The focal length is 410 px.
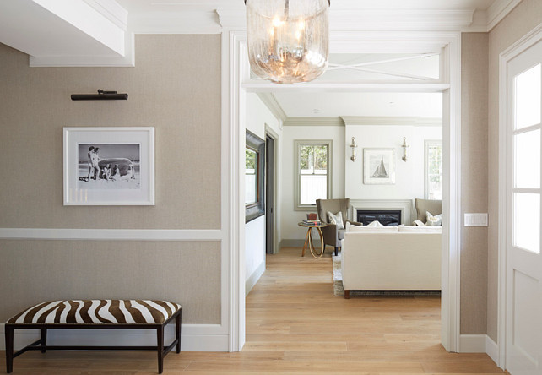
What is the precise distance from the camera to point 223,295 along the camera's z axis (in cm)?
314

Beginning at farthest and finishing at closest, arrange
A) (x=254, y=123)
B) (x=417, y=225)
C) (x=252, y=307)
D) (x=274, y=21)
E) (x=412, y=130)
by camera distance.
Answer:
(x=412, y=130) → (x=417, y=225) → (x=254, y=123) → (x=252, y=307) → (x=274, y=21)

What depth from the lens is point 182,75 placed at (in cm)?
313

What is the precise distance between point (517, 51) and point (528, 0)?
29 centimetres

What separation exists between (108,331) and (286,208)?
5583 mm

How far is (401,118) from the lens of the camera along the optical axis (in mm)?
8195

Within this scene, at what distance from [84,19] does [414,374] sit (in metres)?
3.18

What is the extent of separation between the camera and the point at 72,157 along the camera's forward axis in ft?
10.3

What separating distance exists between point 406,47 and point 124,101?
2.20 m

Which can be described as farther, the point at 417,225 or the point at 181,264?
the point at 417,225

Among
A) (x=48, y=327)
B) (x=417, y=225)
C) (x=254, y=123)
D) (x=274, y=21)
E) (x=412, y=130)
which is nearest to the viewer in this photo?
(x=274, y=21)

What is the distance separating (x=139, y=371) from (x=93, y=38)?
227 cm

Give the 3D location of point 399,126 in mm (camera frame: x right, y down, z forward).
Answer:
(2594, -1233, 8227)

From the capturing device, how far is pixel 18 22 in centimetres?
243

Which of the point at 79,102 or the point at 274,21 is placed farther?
the point at 79,102

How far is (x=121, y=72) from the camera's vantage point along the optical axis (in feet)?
10.3

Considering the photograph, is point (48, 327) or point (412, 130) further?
point (412, 130)

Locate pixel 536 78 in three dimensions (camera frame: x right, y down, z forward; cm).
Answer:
(158, -65, 244)

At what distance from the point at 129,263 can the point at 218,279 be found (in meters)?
0.70

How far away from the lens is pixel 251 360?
2996 millimetres

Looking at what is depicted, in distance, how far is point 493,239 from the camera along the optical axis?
9.84 feet

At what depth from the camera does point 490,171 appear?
120 inches

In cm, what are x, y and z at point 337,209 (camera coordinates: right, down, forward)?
(130, 44, 798)
